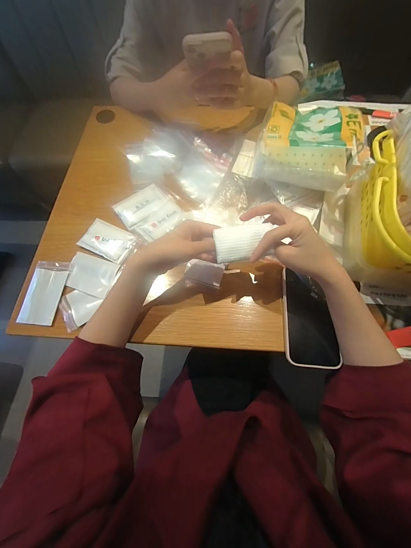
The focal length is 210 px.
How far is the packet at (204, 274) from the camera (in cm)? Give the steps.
Edges: (185, 269), (222, 277)
Real size ≈ 6.8 cm
Size in pixels = √((222 - 185)² + (277 - 269)²) = 38 px
Distance = focal length · real size / size in pixels = 210 · 6.8 / 38 = 37.6 cm
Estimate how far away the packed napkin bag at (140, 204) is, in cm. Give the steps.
Edges: (120, 219), (161, 190)
Real size ≈ 10.4 cm
Size in pixels = √((161 - 120)² + (219 - 190)²) = 50 px
Distance = focal length · real size / size in pixels = 210 · 10.4 / 50 = 43.7 cm
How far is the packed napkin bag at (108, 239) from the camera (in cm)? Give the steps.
Edges: (86, 230), (132, 252)
Real size ≈ 9.8 cm
Size in pixels = √((132 - 86)² + (252 - 230)²) = 51 px
Distance = focal length · real size / size in pixels = 210 · 9.8 / 51 = 40.4 cm
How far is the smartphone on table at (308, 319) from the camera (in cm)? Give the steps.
Edges: (307, 276), (311, 368)
Real size ≈ 15.0 cm
Size in pixels = √((311 - 307)² + (368 - 276)²) = 92 px
Distance = focal length · real size / size in pixels = 210 · 15.0 / 92 = 34.2 cm
